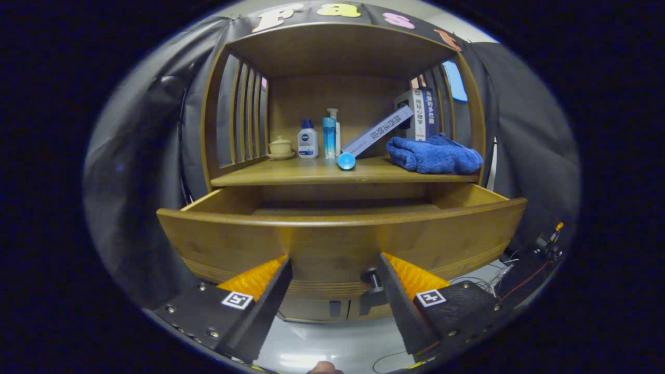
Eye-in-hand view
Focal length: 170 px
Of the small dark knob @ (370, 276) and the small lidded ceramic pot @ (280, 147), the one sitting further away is the small lidded ceramic pot.
